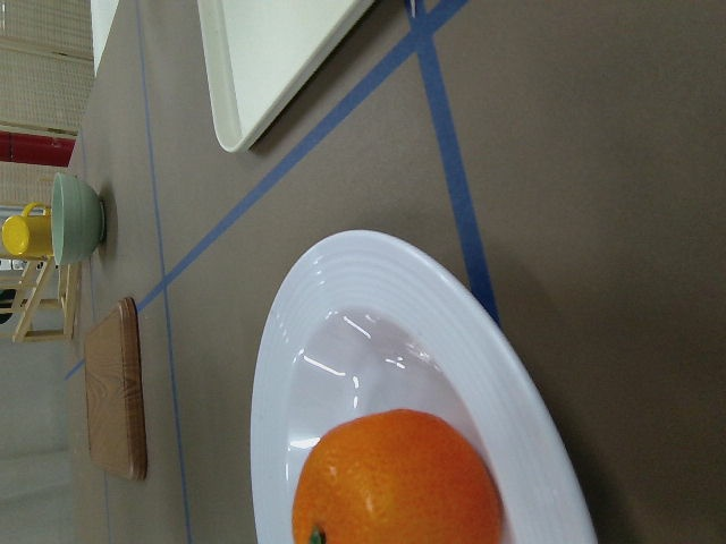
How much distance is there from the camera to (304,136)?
0.989 feet

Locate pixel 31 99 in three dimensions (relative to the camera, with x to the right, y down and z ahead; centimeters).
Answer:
(-112.8, -58.0, 176.9)

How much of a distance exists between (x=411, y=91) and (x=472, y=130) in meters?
0.043

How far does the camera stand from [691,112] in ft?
0.456

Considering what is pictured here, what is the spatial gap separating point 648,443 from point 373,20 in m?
0.208

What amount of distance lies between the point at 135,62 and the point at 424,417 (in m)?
0.598

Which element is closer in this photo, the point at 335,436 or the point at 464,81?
the point at 335,436

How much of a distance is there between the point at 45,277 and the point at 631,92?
1.042 m

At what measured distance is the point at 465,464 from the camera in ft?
0.517

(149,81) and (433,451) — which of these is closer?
(433,451)

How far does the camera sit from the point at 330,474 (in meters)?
0.164

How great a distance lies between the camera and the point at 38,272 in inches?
41.52

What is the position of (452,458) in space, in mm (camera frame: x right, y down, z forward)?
(26, 57, 158)

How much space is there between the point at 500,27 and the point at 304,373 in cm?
16.6

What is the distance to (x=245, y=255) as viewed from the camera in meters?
0.373

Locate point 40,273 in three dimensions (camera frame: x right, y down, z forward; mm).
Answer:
(-598, 6, 966)

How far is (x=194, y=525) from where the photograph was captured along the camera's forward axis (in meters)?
0.475

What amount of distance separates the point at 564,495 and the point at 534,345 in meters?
0.061

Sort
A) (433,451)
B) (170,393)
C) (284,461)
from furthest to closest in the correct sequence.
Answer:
(170,393)
(284,461)
(433,451)

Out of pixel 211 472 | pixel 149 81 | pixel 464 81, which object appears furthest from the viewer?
pixel 149 81

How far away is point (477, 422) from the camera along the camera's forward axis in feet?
0.506

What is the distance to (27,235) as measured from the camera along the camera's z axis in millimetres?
859
